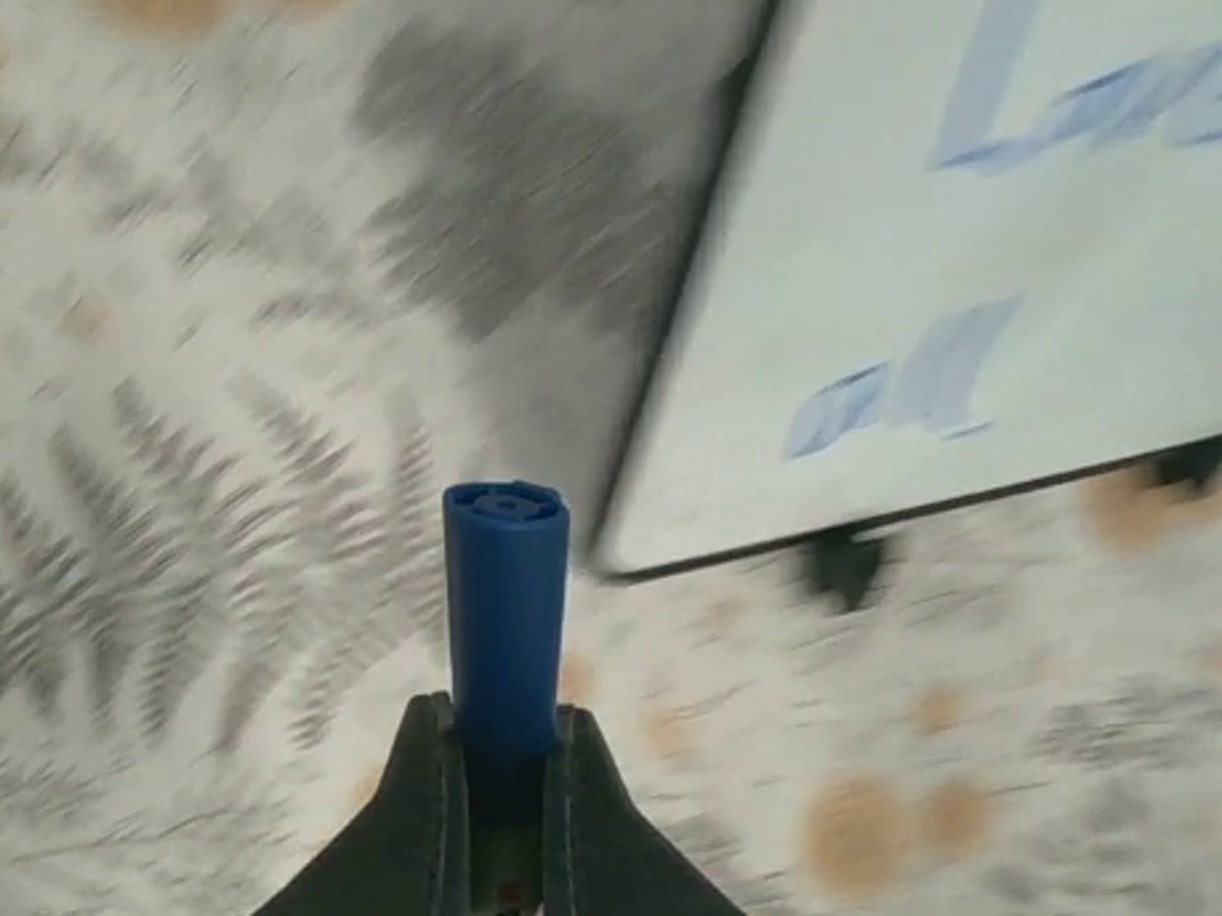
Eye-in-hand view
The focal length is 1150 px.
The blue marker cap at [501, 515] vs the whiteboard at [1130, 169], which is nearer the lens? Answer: the blue marker cap
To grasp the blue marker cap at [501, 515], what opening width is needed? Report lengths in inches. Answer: 0.4 in
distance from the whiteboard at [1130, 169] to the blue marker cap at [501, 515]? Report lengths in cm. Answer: 21.1 cm
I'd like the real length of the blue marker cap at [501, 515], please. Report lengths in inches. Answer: 1.3 in
